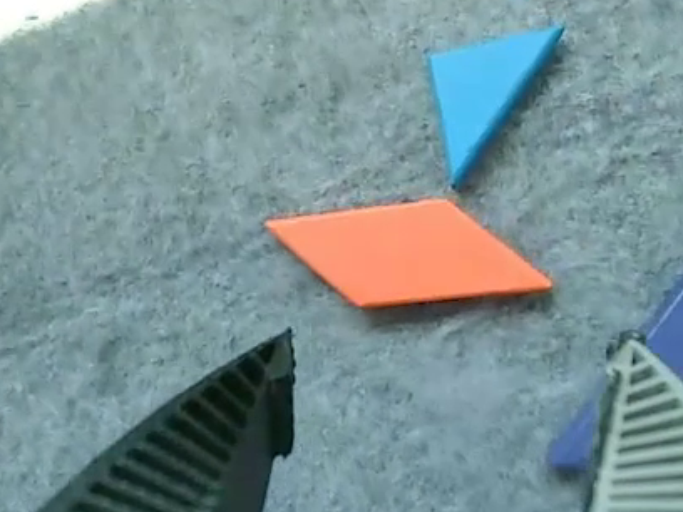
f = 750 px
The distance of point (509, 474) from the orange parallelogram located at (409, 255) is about 6.2 centimeters.
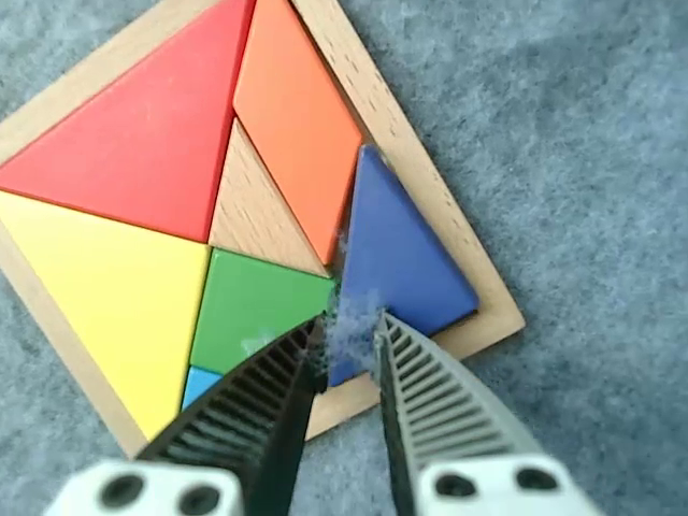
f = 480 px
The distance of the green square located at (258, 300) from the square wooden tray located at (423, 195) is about 5.3 centimeters.
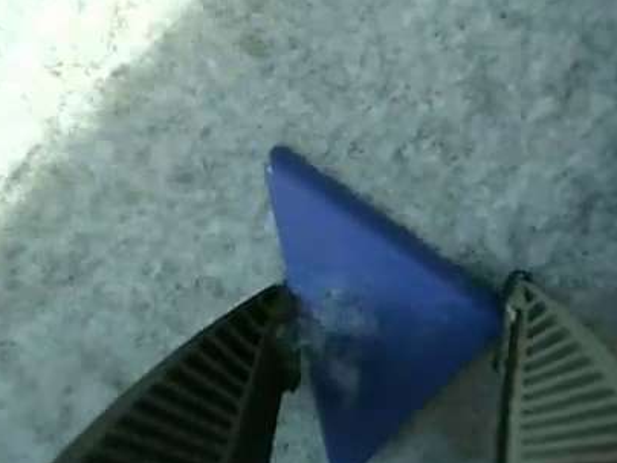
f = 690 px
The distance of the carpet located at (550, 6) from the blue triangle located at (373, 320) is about 5.7 centimeters.
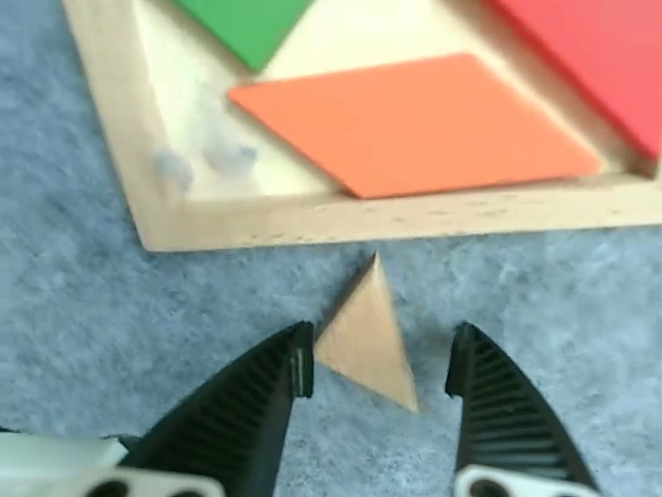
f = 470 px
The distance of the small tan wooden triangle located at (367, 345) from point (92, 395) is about 9.1 centimeters.
